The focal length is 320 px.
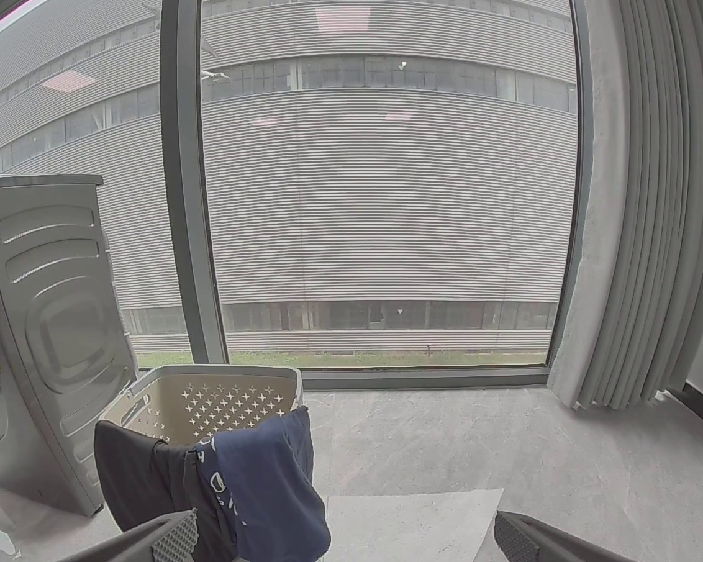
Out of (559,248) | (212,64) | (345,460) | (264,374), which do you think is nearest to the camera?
(264,374)

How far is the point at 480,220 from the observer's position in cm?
118.9

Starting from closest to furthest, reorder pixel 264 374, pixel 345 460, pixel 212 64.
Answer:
pixel 264 374 → pixel 345 460 → pixel 212 64

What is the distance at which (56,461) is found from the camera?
1.573 ft

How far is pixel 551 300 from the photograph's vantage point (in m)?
1.268

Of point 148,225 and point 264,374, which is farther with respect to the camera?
point 148,225

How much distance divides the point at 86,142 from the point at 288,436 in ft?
4.612

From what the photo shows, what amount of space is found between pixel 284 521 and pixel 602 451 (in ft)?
3.366

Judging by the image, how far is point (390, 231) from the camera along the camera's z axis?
118.7 cm

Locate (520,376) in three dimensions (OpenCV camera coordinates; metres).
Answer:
(0.725, 0.380, 1.244)

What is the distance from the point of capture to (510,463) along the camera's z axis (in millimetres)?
790

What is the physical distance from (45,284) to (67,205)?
0.667 ft

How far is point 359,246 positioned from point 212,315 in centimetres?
61.3

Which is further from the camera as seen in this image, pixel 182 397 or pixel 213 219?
pixel 213 219

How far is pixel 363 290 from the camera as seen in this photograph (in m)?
1.234

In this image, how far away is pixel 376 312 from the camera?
1.255m

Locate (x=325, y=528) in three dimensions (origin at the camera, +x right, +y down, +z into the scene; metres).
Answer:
(-0.044, 0.443, 0.470)

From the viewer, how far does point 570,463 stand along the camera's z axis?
0.761 meters

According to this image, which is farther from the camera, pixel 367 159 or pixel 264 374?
pixel 367 159

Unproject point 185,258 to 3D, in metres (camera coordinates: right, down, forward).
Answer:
(-0.560, -0.093, 1.034)

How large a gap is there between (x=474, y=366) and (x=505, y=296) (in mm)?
328

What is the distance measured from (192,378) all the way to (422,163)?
1004 mm

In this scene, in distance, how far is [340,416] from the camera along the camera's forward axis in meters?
1.041
